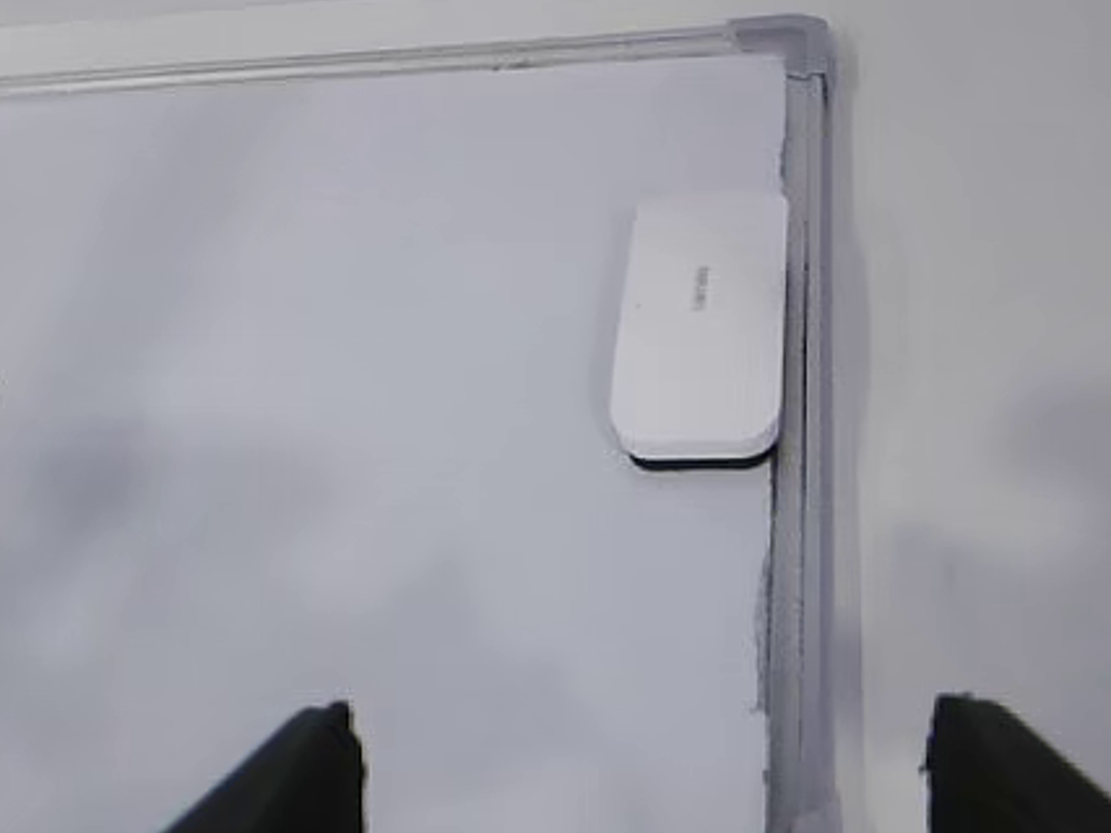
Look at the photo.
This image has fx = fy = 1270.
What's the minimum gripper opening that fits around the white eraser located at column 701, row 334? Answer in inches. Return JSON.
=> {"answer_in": 2.4}
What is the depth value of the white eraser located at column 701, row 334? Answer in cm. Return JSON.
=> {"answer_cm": 46.4}
